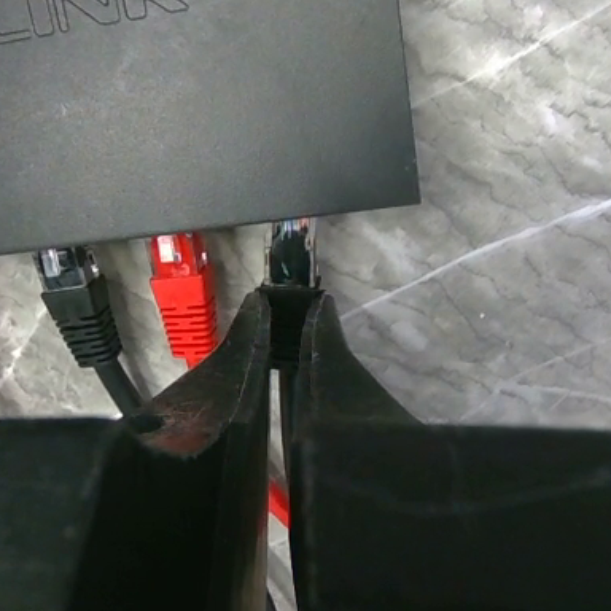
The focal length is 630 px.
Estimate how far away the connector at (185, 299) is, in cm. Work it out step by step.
Real size ≈ 1.3 cm
Edges: (157, 303), (214, 297)
Size in pixels = sqrt((214 - 157)^2 + (303 - 297)^2) = 57 px
Distance from the camera = focal length * real size / size in pixels = 630 * 1.3 / 57 = 14.4 cm
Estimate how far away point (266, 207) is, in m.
0.129
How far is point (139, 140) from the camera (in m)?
0.127
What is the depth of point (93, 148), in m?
0.128
